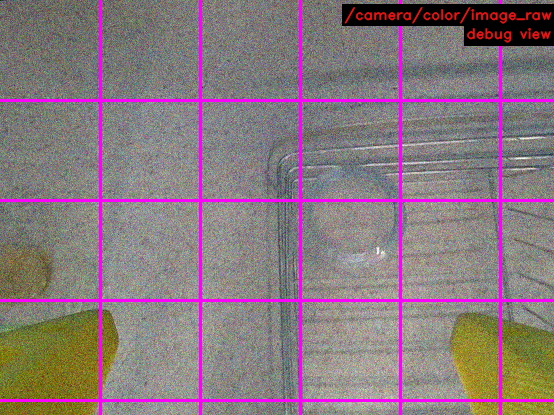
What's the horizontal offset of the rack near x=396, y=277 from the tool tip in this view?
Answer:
Right 11.6 centimetres.
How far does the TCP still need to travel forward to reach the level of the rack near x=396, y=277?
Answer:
20.4 centimetres.
